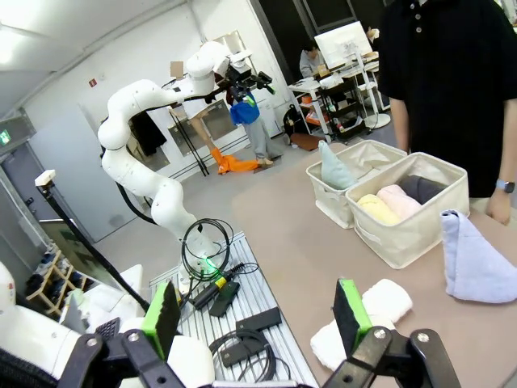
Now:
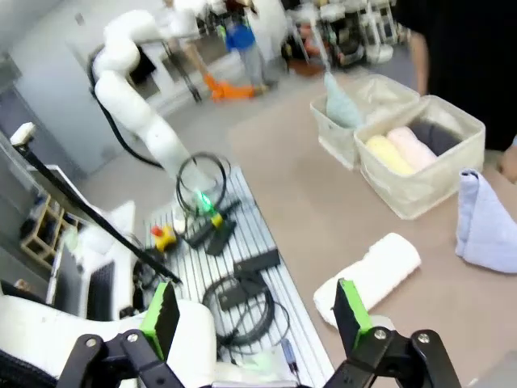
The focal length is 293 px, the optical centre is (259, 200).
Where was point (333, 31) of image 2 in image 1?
[332, 104]
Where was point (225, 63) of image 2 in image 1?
[231, 138]
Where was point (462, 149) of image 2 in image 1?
[445, 196]
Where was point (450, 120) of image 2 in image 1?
[436, 173]
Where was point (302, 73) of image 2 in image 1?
[304, 148]
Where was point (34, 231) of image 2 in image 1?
[40, 287]
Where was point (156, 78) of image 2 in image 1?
[166, 151]
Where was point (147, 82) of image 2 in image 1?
[157, 154]
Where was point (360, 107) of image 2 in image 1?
[354, 171]
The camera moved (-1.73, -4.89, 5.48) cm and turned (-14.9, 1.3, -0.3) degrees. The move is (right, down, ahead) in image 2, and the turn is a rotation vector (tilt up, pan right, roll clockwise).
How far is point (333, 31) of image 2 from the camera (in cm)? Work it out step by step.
In image 1: (332, 104)
Lens distortion: too large to triangulate
Estimated depth ≈ 291.9 cm
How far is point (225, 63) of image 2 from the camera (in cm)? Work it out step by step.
In image 1: (231, 138)
Lens distortion: too large to triangulate
Estimated depth ≈ 397.1 cm
